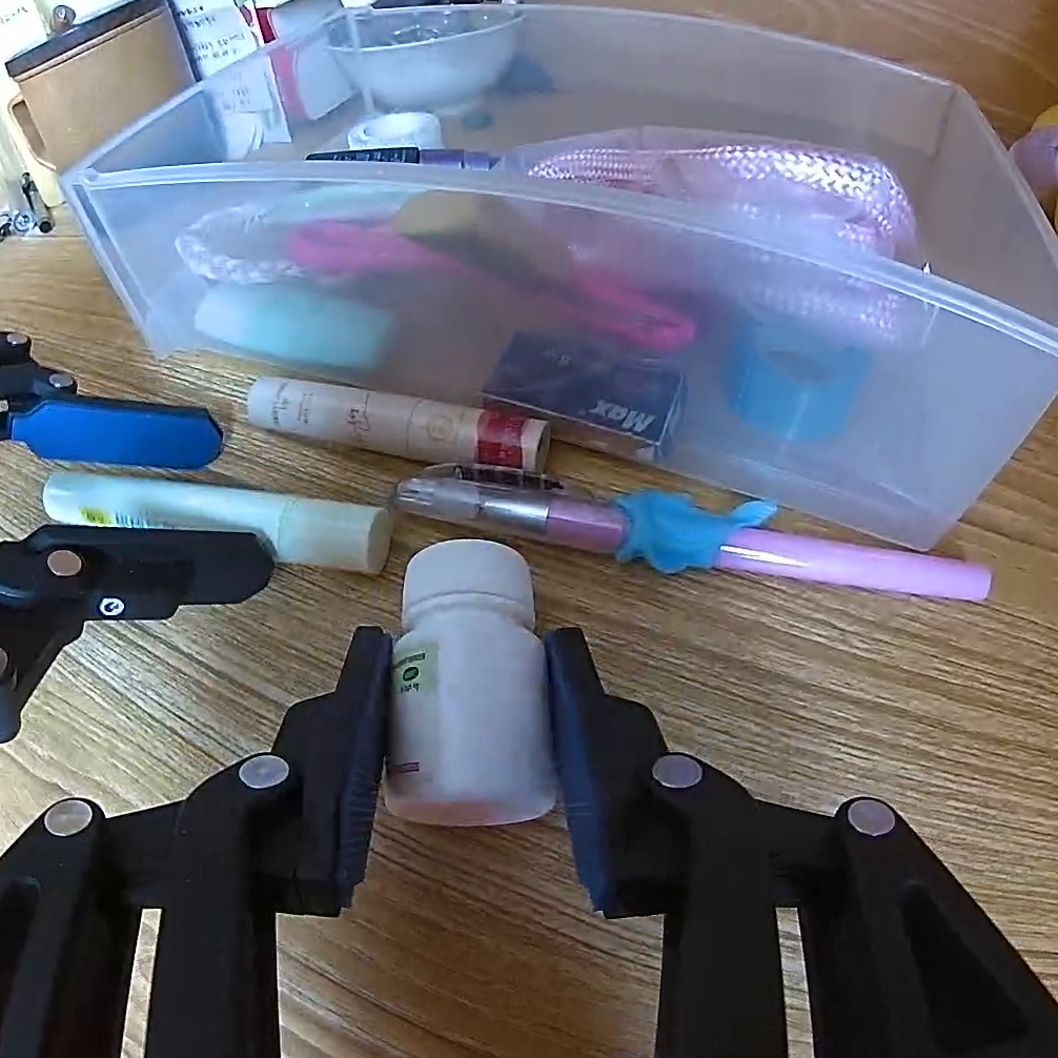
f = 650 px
Q: How far from the camera would you say the white bottle at <471, 714> is? A rough figure will do.
A: 99 millimeters
Q: What's the grasp width for the white bottle at <471, 714>? A rough figure will do.
A: 25 millimeters
